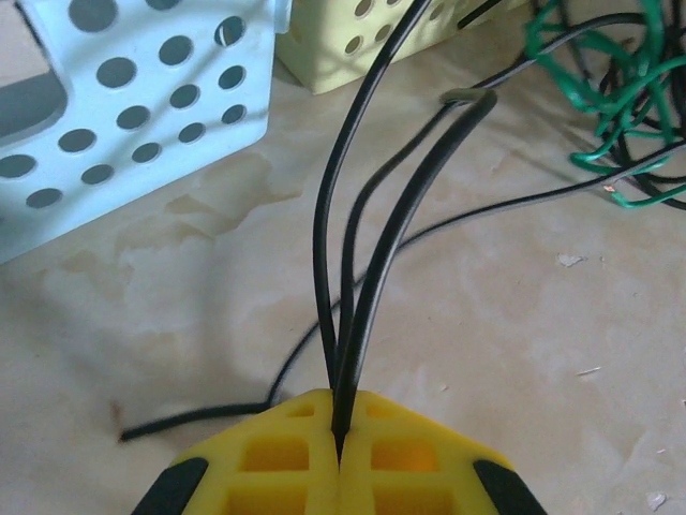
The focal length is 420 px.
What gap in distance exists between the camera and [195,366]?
12.4 cm

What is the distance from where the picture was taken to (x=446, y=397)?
131 millimetres

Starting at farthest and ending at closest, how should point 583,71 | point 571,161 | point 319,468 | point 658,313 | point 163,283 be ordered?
point 583,71, point 571,161, point 658,313, point 163,283, point 319,468

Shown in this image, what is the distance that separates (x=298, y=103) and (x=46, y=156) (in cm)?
9.6

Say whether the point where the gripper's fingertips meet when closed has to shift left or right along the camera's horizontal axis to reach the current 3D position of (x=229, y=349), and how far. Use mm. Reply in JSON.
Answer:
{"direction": "left", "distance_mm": 33}

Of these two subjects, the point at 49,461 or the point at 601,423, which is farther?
the point at 601,423

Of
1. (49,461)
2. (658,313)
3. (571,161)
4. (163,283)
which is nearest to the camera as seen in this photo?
(49,461)

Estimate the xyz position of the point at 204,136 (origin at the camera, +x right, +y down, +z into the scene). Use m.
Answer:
(-0.042, -0.039, 0.133)

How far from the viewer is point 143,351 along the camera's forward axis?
123 millimetres

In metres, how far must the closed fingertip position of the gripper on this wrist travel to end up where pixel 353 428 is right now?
0.020

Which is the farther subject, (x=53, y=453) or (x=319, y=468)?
(x=53, y=453)

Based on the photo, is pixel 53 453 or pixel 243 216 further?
pixel 243 216

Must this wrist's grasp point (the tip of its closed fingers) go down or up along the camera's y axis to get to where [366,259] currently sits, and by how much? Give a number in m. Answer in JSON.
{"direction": "up", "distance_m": 0.035}

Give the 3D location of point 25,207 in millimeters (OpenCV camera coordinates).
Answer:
(-82, -14, 111)

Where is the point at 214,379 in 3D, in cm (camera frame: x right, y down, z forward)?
(-3.5, 3.5, 12.3)

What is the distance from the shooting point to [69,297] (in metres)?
0.126

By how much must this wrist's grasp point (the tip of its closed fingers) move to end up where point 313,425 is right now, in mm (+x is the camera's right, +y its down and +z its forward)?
(-5, -5, -18)

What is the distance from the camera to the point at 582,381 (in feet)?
0.460

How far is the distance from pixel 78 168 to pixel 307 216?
7.1 cm

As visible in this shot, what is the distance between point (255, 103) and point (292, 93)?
0.135ft

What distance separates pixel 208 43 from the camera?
0.339 ft

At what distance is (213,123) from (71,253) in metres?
0.061

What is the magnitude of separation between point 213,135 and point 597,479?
0.161 meters

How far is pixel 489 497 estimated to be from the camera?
2.19 inches

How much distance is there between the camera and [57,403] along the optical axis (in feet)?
0.375

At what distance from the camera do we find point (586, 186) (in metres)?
0.175
